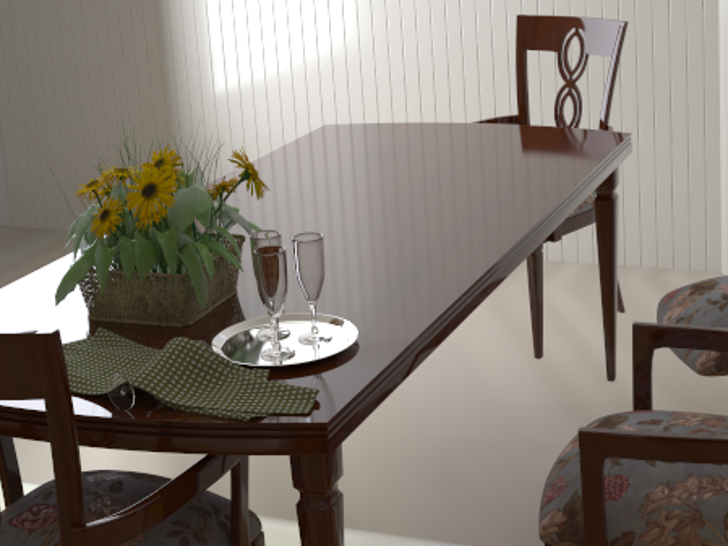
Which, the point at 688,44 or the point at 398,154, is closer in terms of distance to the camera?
the point at 398,154

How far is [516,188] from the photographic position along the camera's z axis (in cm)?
269

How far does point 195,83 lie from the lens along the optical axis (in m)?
5.09

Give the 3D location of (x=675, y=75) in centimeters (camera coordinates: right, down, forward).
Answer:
(97, -61, 438)

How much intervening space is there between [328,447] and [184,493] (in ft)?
0.62

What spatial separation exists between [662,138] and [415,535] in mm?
1905

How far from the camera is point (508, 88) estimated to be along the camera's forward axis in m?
4.62

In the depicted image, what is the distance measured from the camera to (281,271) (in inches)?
74.5

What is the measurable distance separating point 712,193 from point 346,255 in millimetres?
2386

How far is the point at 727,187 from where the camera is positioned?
4.39 m

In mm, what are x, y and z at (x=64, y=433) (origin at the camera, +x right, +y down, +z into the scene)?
(-330, 175, 1613)

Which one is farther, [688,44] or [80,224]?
[688,44]

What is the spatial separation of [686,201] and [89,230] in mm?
2759

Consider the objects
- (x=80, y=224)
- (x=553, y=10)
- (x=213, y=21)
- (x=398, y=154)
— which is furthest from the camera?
(x=213, y=21)

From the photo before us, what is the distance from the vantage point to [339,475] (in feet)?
6.00

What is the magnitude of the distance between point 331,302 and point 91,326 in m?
0.35

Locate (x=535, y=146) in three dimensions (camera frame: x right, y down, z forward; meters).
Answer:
(0.36, -0.27, 3.01)

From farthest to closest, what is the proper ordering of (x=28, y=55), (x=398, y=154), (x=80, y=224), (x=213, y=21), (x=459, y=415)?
(x=28, y=55) > (x=213, y=21) > (x=459, y=415) > (x=398, y=154) > (x=80, y=224)

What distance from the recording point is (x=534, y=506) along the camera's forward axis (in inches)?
123

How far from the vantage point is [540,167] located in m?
2.84

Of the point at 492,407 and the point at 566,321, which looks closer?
the point at 492,407

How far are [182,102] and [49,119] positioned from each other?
59 cm

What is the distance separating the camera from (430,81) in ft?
15.5
